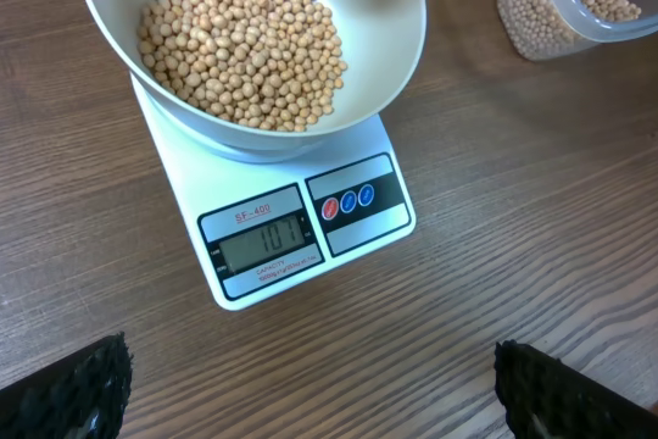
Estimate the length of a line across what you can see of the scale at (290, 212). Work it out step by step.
Physical size ≈ 15.0 cm
Edges: (176, 197), (380, 120)
Apparent size = √((380 - 176)² + (197 - 120)²) = 218 px
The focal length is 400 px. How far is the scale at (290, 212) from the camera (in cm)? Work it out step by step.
Depth = focal length · physical size / apparent size = 400 · 15.0 / 218 = 27.5 cm
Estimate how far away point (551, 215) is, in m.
0.351
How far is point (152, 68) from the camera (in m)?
0.214
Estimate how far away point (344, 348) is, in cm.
27.2
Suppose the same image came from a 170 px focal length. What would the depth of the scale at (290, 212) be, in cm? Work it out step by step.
Depth = focal length · physical size / apparent size = 170 · 15.0 / 218 = 11.7 cm
